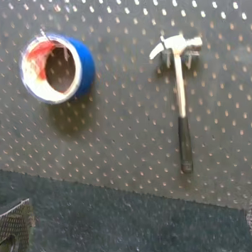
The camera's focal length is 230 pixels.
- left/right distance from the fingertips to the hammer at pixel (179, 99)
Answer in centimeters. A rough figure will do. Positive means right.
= 5
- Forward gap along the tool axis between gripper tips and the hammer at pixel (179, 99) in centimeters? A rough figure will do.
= 24
